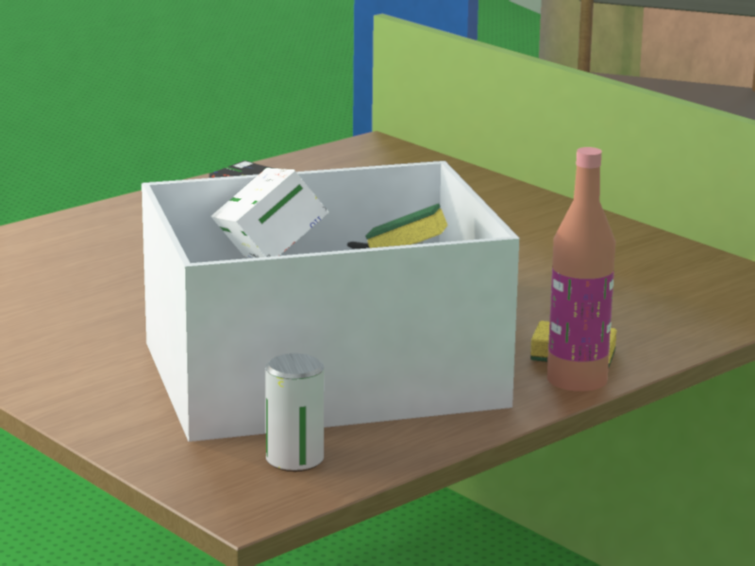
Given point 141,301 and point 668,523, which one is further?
point 668,523

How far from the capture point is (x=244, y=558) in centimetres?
218.4

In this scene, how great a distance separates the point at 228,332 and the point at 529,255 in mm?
747

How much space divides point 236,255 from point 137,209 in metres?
0.541

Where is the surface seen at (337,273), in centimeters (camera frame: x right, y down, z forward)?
(-4.6, -1.1, 238.4)

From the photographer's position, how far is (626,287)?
288.8cm

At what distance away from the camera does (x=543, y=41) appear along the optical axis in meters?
4.759

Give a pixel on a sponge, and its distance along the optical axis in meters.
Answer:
(409,228), 2.529 meters

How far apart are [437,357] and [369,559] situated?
101.4 cm

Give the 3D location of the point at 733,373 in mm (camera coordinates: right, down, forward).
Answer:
(532, 135, 3072)

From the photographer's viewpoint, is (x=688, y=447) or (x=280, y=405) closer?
(x=280, y=405)

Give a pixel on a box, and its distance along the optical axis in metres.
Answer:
(270,213), 2.471 metres

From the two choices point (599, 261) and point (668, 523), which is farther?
point (668, 523)

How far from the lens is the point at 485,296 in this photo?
244.6cm

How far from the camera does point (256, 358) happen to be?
2396mm

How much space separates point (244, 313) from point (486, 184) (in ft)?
3.285

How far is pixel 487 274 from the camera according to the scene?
2437mm

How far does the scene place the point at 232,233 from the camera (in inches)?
100.82

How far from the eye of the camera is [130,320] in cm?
275.2
